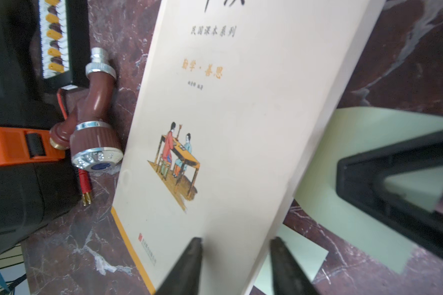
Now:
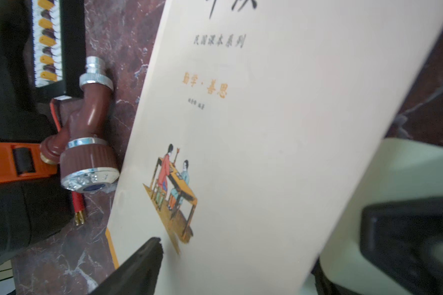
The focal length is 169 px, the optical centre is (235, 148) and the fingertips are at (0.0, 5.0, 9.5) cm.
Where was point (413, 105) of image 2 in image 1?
[373, 79]
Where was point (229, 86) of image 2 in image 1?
[224, 68]
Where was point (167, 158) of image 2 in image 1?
[170, 134]
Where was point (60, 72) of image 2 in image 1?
[67, 63]
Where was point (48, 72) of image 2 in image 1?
[55, 63]
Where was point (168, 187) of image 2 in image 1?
[173, 158]
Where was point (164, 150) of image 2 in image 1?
[167, 128]
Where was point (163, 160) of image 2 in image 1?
[167, 136]
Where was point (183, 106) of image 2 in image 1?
[184, 88]
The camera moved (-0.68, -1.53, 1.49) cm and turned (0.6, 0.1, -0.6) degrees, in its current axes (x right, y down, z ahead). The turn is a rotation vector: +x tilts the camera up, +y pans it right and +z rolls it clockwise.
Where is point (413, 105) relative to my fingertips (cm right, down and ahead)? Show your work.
Same point in image 1: (373, 79)
Lens distortion: small
With the camera's turn undone = (373, 79) rotated by (-0.6, -0.1, 0.6) degrees = (373, 83)
Parallax in x = 373 - 413 = -40 px
Pixels from centre = 373 - 235 = 138 px
Depth = (focal length * move right - pixels from centre * move ahead) / parallax = (169 * (-0.68) - 138 * 1.49) / (-40) = (-114.92 - 205.62) / (-40) = -320.54 / (-40) = 8.0 cm
Right of the camera = (x - centre x) * depth / focal length = (413 - 235) * 8.0 / 169 = 8.4 cm
Down from the camera = (y - centre y) * depth / focal length = (105 - 148) * 8.0 / 169 = -2.0 cm
From the fingertips = (right, down, depth) - fingertips = (8.4, -2.0, 8.0) - (0.0, 5.0, 9.5) = (8.4, -7.0, -1.5) cm
Between the fingers? no
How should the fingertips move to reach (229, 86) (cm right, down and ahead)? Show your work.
Same point in image 1: (224, 68)
Lens distortion: small, but non-square pixels can throw off triangulation
Estimated depth: about 9.4 cm
Right of the camera: about -0.4 cm
Down from the camera: about -3.3 cm
From the fingertips = (right, down, depth) - fingertips = (-0.4, -3.3, 9.4) - (0.0, 5.0, 9.5) = (-0.4, -8.3, -0.1) cm
Between the fingers? no
